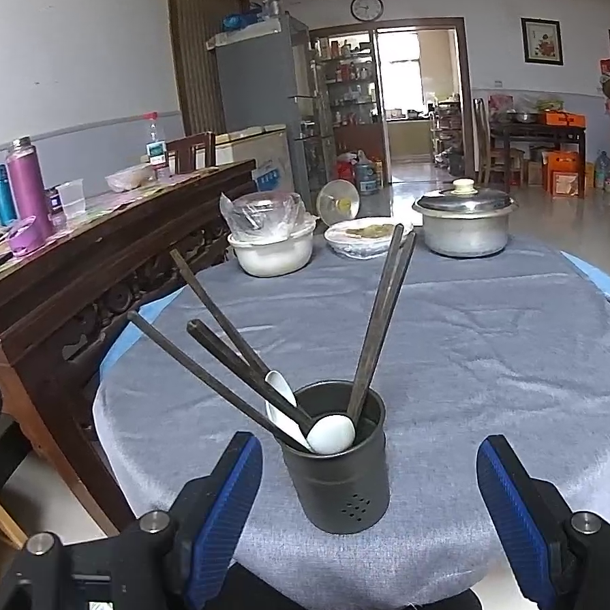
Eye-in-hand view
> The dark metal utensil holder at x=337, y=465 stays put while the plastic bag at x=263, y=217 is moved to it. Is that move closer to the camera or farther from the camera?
Closer
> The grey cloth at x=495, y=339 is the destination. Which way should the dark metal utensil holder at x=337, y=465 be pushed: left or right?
Right
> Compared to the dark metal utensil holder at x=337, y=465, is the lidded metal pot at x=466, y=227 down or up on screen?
Up
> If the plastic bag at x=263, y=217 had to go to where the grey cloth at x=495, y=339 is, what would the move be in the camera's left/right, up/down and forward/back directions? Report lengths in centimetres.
Right by 36.3 cm, down by 22.4 cm and back by 22.7 cm
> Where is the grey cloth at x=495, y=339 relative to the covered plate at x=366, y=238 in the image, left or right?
Right
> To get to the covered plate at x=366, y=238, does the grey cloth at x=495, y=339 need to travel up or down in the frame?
Up
